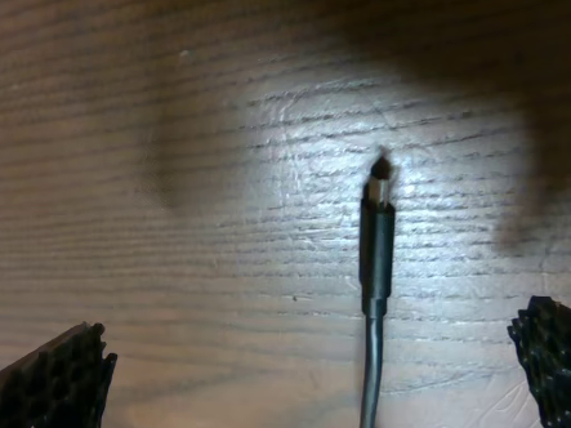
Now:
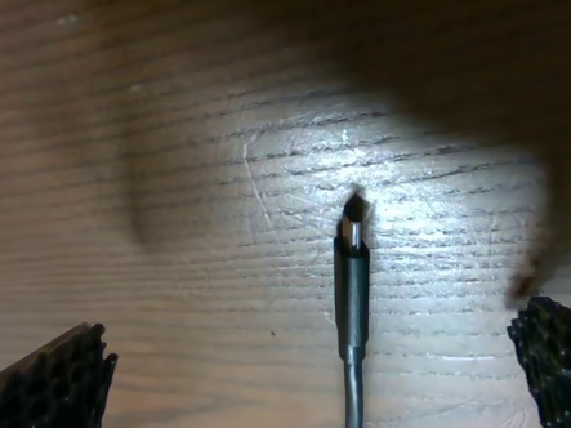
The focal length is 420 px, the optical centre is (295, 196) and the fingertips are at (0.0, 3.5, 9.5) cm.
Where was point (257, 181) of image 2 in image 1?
[291, 144]
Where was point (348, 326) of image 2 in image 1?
[373, 278]
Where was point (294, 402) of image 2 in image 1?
[310, 371]
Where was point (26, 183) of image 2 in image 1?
[69, 147]
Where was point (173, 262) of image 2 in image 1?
[205, 225]
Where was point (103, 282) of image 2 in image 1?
[134, 247]
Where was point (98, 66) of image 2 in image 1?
[151, 32]
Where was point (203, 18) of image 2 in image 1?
out of view
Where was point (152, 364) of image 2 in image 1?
[174, 332]
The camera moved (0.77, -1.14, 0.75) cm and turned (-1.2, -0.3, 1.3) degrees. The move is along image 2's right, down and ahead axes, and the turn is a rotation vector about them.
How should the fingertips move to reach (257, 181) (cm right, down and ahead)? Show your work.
Same point in image 1: (291, 144)
Lens distortion: small
Without the rotation = (291, 144) rotated by (1.2, 0.3, -1.3) degrees = (292, 135)
Shift in y = 135 − 181 = -46 px
Pixels from centre = 135 − 196 = -61 px
Depth = (focal length × move down − pixels from centre × move ahead) / shift = (420 × (-1.14) − (-61) × 0.75) / (-46) = (-478.8 − (-45.75)) / (-46) = -433.05 / (-46) = 9.4 cm
Right of the camera = (x − centre x) × depth / focal length = (257 − 295) × 9.4 / 420 = -0.9 cm
Down from the camera = (y − centre y) × depth / focal length = (181 − 196) × 9.4 / 420 = -0.3 cm
Offset = (right, down, depth) − fingertips = (-0.9, -0.3, 9.4) − (0.0, 3.5, 9.5) = (-0.9, -3.8, -0.1) cm
Would the fingertips close on that exact spot? no
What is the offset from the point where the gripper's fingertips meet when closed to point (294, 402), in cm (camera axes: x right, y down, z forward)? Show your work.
Same point in image 1: (310, 371)
Lens distortion: small
Without the rotation = (310, 371) rotated by (1.2, 0.3, -1.3) degrees = (316, 360)
Shift in y = 360 − 402 = -42 px
Pixels from centre = 360 − 196 = 164 px
Depth = (focal length × move down − pixels from centre × move ahead) / shift = (420 × (-1.14) − 164 × 0.75) / (-42) = (-478.8 − 123) / (-42) = -601.8 / (-42) = 14.3 cm
Right of the camera = (x − centre x) × depth / focal length = (294 − 295) × 14.3 / 420 = 0.0 cm
Down from the camera = (y − centre y) × depth / focal length = (402 − 196) × 14.3 / 420 = 7.0 cm
Offset = (right, down, depth) − fingertips = (0.0, 7.0, 14.3) − (0.0, 3.5, 9.5) = (0.0, 3.5, 4.8) cm
Would the fingertips close on that exact spot? no
